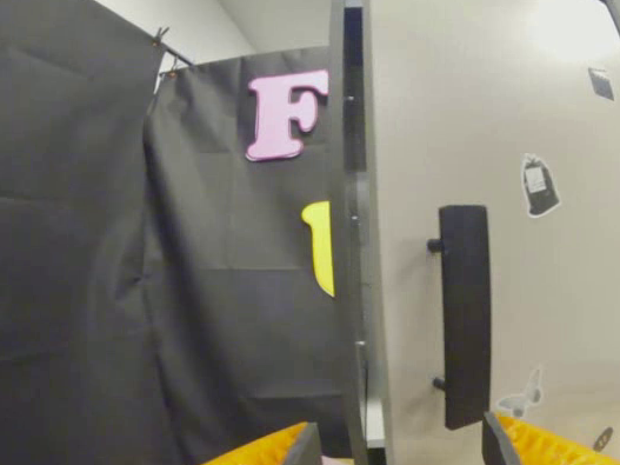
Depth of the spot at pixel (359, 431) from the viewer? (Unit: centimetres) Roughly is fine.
roughly 36 centimetres
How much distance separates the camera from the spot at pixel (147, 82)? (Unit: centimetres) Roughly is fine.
roughly 116 centimetres
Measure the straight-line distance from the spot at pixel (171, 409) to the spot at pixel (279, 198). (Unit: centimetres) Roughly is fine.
roughly 81 centimetres
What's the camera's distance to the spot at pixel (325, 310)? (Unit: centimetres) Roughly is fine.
roughly 101 centimetres
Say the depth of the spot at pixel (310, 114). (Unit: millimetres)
roughly 1132 millimetres
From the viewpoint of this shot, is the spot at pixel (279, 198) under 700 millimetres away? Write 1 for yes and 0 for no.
0
